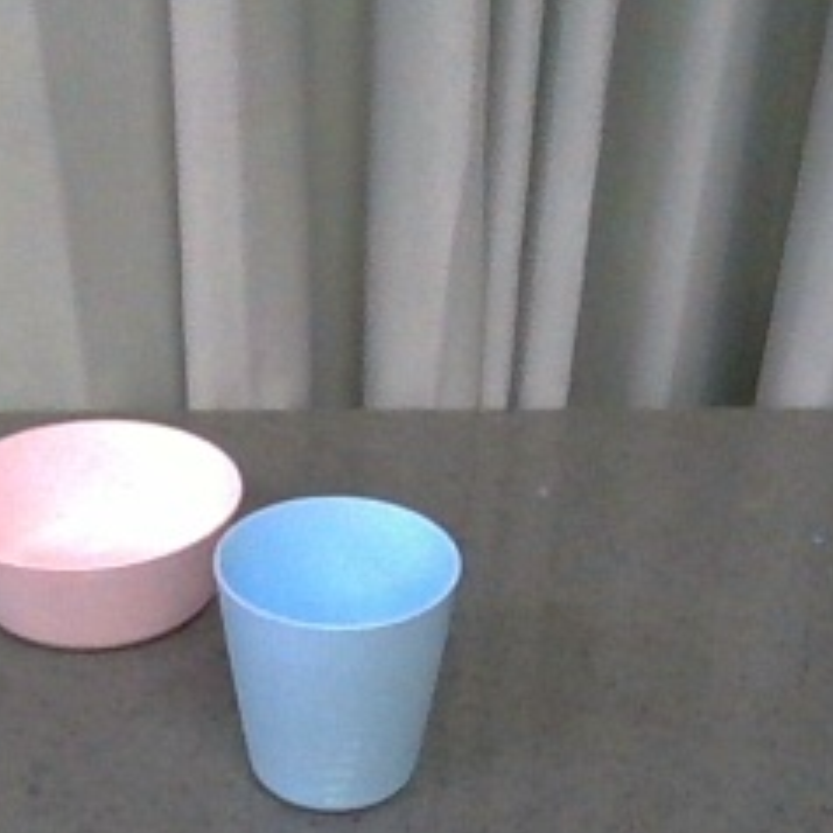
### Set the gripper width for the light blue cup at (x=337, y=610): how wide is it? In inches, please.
2.6 in

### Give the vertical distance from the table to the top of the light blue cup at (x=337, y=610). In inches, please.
3.2 in

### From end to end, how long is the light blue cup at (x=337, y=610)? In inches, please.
4.1 in

